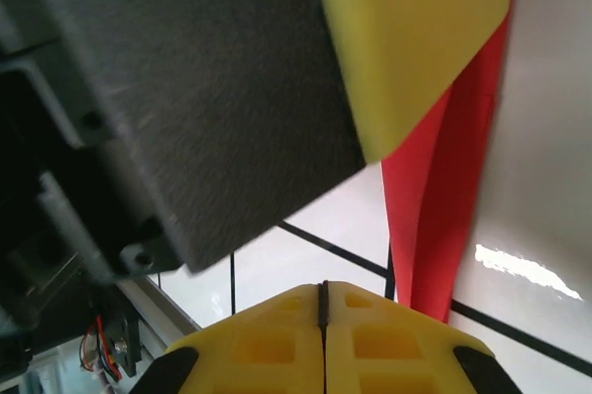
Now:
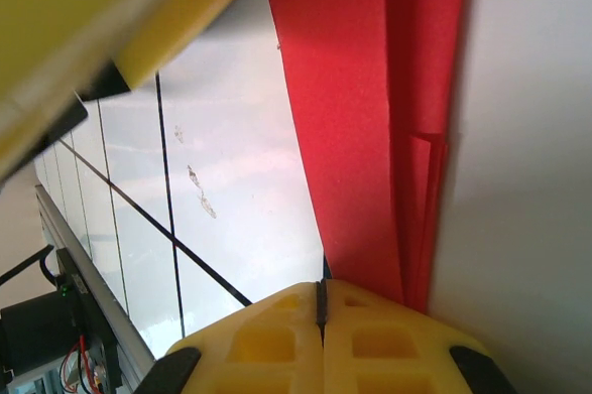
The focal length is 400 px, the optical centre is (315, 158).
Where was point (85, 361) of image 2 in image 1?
[102, 340]
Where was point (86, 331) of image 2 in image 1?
[103, 311]
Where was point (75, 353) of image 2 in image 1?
[92, 333]
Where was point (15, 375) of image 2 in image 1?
[33, 353]
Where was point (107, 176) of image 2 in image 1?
hidden
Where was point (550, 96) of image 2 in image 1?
[567, 51]
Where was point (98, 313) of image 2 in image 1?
[118, 293]
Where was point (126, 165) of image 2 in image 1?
hidden
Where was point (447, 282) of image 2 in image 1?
[495, 181]
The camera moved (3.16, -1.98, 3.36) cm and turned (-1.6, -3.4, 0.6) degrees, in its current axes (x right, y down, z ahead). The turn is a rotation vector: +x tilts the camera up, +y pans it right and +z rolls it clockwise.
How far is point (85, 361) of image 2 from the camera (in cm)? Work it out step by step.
In image 1: (102, 340)
Lens distortion: small
Corrected for the turn = (102, 340) rotated by (1.6, 3.4, -0.6) degrees = (136, 324)
Disparity in x = 136 − 85 = 51 px
Pixels from centre = 136 − 315 = -179 px
Depth = (focal length × move right − pixels from centre × move ahead) / disparity = (400 × 3.16 − (-179) × 3.36) / 51 = (1264 − (-601.44)) / 51 = 1865.44 / 51 = 36.6 cm
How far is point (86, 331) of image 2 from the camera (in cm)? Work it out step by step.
In image 1: (103, 311)
Lens distortion: small
Corrected for the turn = (103, 311) rotated by (1.6, 3.4, -0.6) degrees = (136, 296)
Disparity in x = 136 − 86 = 50 px
Pixels from centre = 136 − 315 = -179 px
Depth = (focal length × move right − pixels from centre × move ahead) / disparity = (400 × 3.16 − (-179) × 3.36) / 50 = (1264 − (-601.44)) / 50 = 1865.44 / 50 = 37.3 cm
